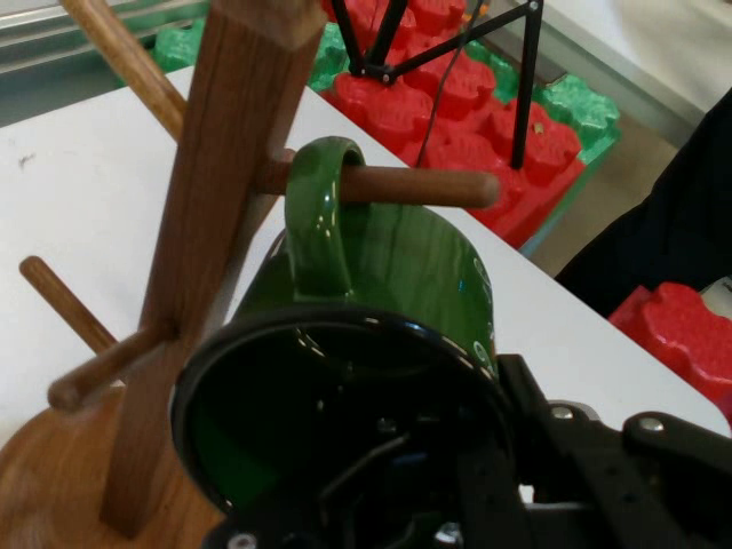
### From the camera, how far is the green mug @ <378, 276>? Roughly is fine.
154 millimeters.

### I'd like the distance from the camera to point <471, 111>. Roughly is fine.
957 millimeters.

### how far away is point <213, 21> from the camera in this shot
Roughly is fine.
155 millimeters.

### Need depth of point <585, 17> from the camera. Roughly is fine.
1131 millimeters.

### So how far is point <629, 53> from point <585, 17>? Roughly is fine.
98 millimeters.

### Work out whether point <176, 232> or point <65, 167> is the more distant one.
Point <65, 167>.

### How far is point <629, 53> from me, looking through this camera? Roughly is fine.
1094 millimeters.

